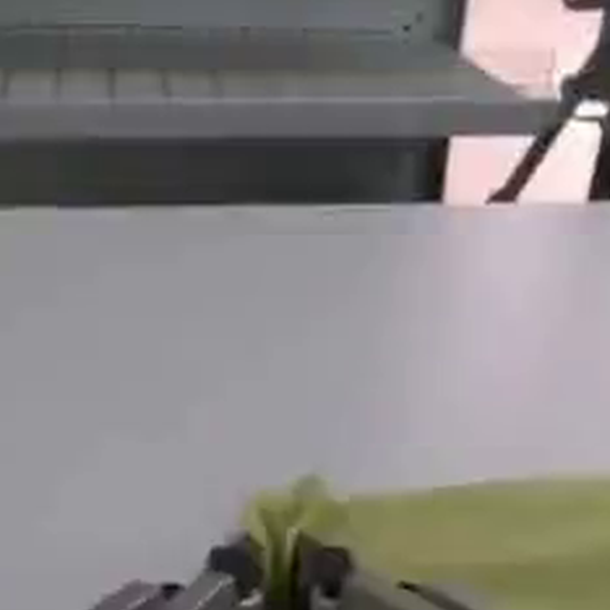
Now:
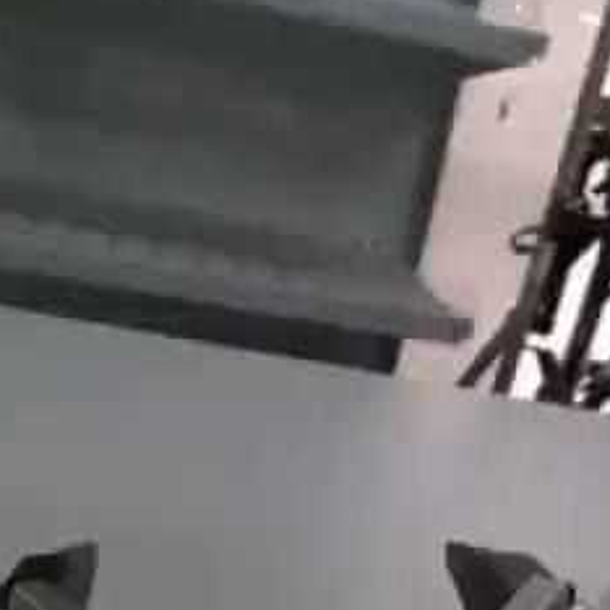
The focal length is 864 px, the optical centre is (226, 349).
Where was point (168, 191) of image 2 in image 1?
[154, 8]
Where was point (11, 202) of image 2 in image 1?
out of view
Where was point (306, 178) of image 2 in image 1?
out of view
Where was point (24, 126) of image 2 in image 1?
out of view
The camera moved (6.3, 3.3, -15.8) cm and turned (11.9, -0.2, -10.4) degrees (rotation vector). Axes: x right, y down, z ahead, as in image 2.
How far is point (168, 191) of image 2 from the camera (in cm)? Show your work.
In image 1: (154, 8)
Lens distortion: small
With the camera's turn undone = (154, 8) rotated by (-11.9, 0.2, 10.4) degrees = (205, 195)
Parallax in x = 205 - 168 = 37 px
Pixels from centre = 205 - 226 = -21 px
Depth = (focal length × move right - pixels from centre × move ahead) / parallax = (864 × 6.3 - (-21) × (-15.8)) / 37 = (5443.2 - 331.8) / 37 = 5111.4 / 37 = 138.1 cm
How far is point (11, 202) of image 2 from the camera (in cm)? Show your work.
In image 1: out of view, so can't triangulate
Depth by eye ≈ 123.3 cm
